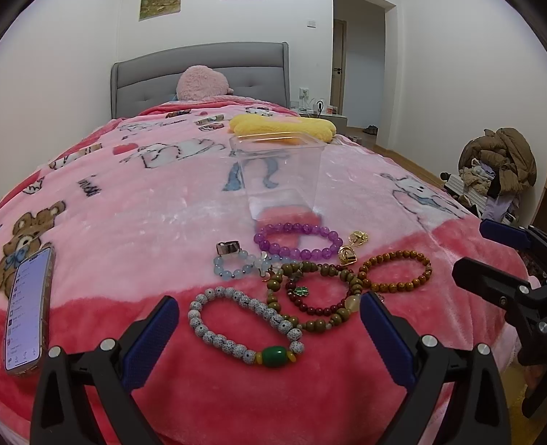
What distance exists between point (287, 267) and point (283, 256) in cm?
3.3

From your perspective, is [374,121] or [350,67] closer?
[350,67]

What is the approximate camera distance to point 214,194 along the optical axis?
28.7cm

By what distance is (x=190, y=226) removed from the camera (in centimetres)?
21.7

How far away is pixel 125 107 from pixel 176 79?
1.637 feet

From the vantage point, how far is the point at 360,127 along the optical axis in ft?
11.589

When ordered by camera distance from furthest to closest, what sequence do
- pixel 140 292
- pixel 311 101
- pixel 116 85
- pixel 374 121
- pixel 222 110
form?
pixel 374 121 > pixel 311 101 > pixel 116 85 > pixel 222 110 > pixel 140 292

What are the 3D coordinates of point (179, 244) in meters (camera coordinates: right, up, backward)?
(-0.087, -0.020, -0.194)

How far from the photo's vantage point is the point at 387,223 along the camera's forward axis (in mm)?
232

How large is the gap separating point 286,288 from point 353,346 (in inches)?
2.56

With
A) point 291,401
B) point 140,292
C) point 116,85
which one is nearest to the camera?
point 291,401

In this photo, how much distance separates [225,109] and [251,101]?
1.274 feet

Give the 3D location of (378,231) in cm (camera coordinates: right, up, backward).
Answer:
(11.2, -0.8, -22.0)

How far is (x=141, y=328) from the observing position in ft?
0.235

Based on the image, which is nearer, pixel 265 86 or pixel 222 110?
pixel 222 110

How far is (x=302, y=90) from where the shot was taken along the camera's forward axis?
1.869 metres

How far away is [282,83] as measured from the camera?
1641 mm

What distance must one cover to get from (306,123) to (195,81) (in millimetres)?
1329

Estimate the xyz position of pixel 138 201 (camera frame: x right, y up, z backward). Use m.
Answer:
(-0.185, 0.032, -0.265)

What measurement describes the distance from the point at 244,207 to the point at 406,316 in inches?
7.97

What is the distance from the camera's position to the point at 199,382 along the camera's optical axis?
0.313ft

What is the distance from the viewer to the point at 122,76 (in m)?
1.291

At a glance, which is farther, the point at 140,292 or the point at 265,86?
the point at 265,86
